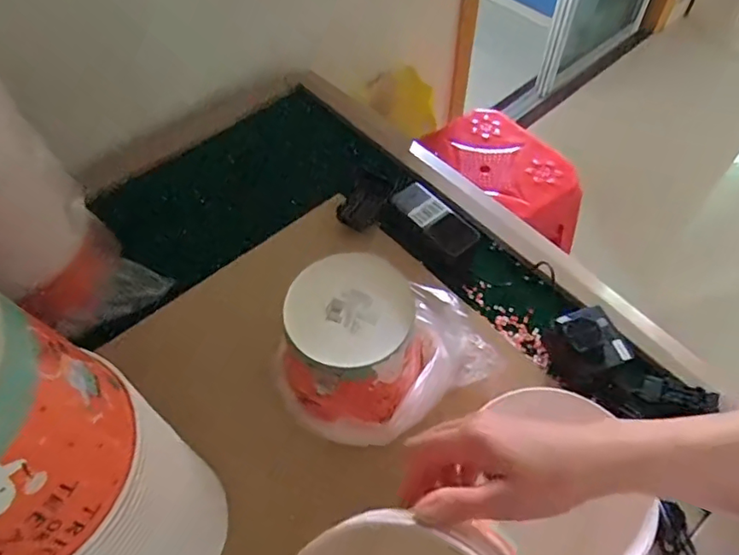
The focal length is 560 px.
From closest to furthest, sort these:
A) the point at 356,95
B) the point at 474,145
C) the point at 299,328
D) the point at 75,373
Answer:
the point at 75,373 → the point at 299,328 → the point at 474,145 → the point at 356,95

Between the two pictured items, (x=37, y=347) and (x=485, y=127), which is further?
(x=485, y=127)

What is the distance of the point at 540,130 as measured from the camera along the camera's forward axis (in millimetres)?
2574

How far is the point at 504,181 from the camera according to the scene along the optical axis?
1.075 meters

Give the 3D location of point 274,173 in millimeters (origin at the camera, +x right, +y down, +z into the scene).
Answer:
(-142, -155, 830)

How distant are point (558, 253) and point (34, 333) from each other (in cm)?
62.7

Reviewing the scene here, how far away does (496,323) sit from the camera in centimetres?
71.2

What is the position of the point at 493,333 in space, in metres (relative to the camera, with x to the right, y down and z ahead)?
(0.154, 0.069, 0.690)

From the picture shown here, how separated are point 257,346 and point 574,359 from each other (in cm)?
40.4

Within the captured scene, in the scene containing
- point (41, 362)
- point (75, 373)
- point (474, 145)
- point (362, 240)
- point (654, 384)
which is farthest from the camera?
point (474, 145)

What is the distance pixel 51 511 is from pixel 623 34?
2677 millimetres

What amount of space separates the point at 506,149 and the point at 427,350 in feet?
1.977

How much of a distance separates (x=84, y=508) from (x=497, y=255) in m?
0.560

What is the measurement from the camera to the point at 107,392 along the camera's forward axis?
1.168 feet

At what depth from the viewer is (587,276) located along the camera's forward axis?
0.725m

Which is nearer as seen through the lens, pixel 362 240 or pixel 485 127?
pixel 362 240

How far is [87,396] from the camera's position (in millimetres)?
328

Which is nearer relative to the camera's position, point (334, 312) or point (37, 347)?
point (37, 347)

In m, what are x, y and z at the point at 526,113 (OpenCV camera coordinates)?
(0.612, -0.635, 2.162)

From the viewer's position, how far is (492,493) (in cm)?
31.1

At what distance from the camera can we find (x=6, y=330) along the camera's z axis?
0.276 metres

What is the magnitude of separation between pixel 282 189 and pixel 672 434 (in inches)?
24.80

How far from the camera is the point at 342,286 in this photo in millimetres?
566
